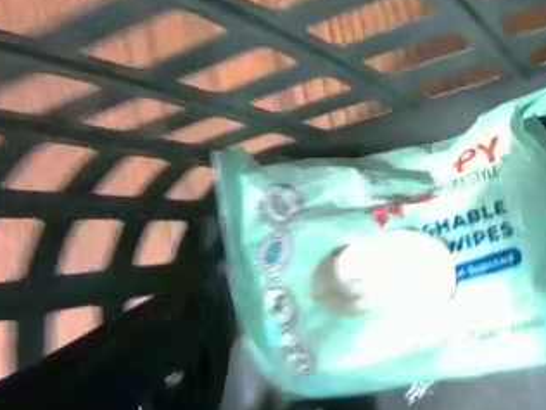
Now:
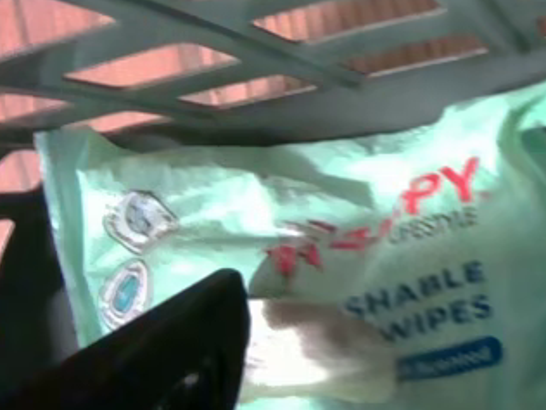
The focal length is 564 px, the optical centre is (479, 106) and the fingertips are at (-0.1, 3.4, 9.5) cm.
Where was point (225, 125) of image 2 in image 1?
[331, 143]
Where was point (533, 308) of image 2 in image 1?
[538, 228]
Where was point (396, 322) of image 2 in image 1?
[454, 240]
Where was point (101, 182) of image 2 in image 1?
[255, 180]
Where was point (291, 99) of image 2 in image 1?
[375, 120]
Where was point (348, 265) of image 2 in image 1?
[420, 210]
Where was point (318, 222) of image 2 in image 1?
[399, 194]
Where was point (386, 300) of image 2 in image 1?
[447, 225]
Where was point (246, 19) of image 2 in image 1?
[359, 59]
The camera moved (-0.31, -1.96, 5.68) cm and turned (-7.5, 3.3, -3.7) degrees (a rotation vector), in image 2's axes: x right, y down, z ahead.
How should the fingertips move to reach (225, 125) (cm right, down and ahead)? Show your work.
Same point in image 1: (331, 143)
Lens distortion: small
Corrected for the turn = (331, 143) rotated by (7.5, -3.3, 3.7) degrees = (296, 58)
Parallax in x = 296 − 225 = 71 px
Pixels from centre = 296 − 479 = -183 px
Depth = (focal length × move right − pixels from centre × move ahead) / parallax = (564 × (-0.31) − (-183) × 5.68) / 71 = (-174.84 − (-1039.44)) / 71 = 864.6 / 71 = 12.2 cm
Right of the camera = (x − centre x) × depth / focal length = (225 − 479) × 12.2 / 564 = -5.5 cm
Down from the camera = (y − centre y) × depth / focal length = (125 − 106) × 12.2 / 564 = 0.4 cm
Offset = (right, down, depth) − fingertips = (-5.5, 0.4, 12.2) − (-0.1, 3.4, 9.5) = (-5.4, -3.0, 2.7) cm
Would the fingertips close on that exact spot? no
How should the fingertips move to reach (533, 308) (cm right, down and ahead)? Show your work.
Same point in image 1: (538, 228)
Lens distortion: small
Corrected for the turn = (538, 228) rotated by (7.5, -3.3, 3.7) degrees = (499, 155)
Parallax in y = 155 − 308 = -153 px
Pixels from centre = 155 − 106 = 49 px
Depth = (focal length × move down − pixels from centre × move ahead) / parallax = (564 × (-1.96) − 49 × 5.68) / (-153) = (-1105.44 − 278.32) / (-153) = -1383.76 / (-153) = 9.0 cm
Right of the camera = (x − centre x) × depth / focal length = (533 − 479) × 9.0 / 564 = 0.9 cm
Down from the camera = (y − centre y) × depth / focal length = (308 − 106) × 9.0 / 564 = 3.2 cm
Offset = (right, down, depth) − fingertips = (0.9, 3.2, 9.0) − (-0.1, 3.4, 9.5) = (1.0, -0.2, -0.5) cm
Would the fingertips close on that exact spot? yes
